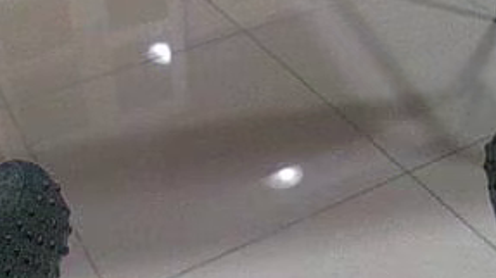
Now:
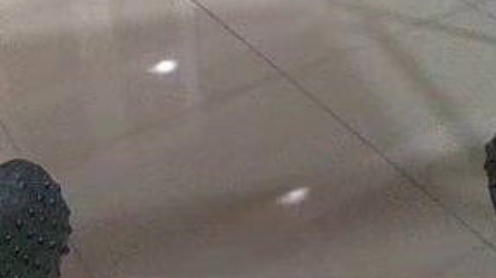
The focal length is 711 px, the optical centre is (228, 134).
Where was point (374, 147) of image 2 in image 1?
[319, 94]
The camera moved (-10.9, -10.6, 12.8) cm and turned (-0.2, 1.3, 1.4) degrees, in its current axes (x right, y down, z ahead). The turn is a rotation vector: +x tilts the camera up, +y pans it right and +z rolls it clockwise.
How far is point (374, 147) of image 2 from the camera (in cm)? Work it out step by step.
Match in image 1: (319, 94)
Lens distortion: small
Without the rotation = (319, 94) rotated by (0.2, -1.3, -1.4) degrees = (302, 90)
Disparity in x = 302 - 374 = -72 px
Pixels from centre = 302 - 228 = 74 px
Depth = (focal length * move right - pixels from centre * move ahead) / disparity = (711 * (-10.9) - 74 * 12.8) / (-72) = (-7749.9 - 947.2) / (-72) = -8697.1 / (-72) = 120.8 cm
